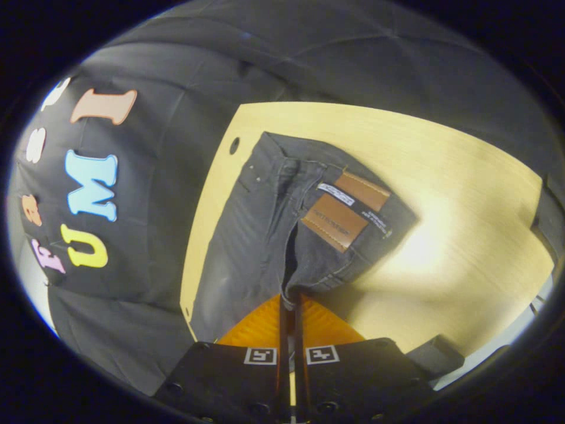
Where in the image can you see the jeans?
(259, 247)

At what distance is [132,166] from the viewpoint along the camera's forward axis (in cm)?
50.8

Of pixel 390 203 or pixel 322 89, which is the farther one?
pixel 322 89

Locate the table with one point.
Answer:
(471, 224)

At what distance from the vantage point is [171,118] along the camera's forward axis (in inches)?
20.04

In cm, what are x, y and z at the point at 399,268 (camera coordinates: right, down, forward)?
(10.0, 5.4, 13.2)

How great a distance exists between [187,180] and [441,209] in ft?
2.50

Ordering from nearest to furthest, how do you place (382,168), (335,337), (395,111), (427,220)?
(335,337)
(427,220)
(382,168)
(395,111)

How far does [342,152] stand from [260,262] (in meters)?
0.19

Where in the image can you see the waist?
[324,162]

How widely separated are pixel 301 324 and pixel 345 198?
0.12 meters

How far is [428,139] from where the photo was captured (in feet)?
0.40

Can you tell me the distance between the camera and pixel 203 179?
2.304 feet

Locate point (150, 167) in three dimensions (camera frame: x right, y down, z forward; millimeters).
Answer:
(-487, -189, 558)

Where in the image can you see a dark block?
(550, 215)

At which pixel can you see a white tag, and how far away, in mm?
[333,192], 165 mm

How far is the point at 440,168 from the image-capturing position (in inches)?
4.45

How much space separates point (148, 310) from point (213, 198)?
3.783 ft

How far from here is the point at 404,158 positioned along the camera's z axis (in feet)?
0.46

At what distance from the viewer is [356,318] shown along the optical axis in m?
0.15

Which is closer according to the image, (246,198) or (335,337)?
(335,337)

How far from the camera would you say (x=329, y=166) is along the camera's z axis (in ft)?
0.63
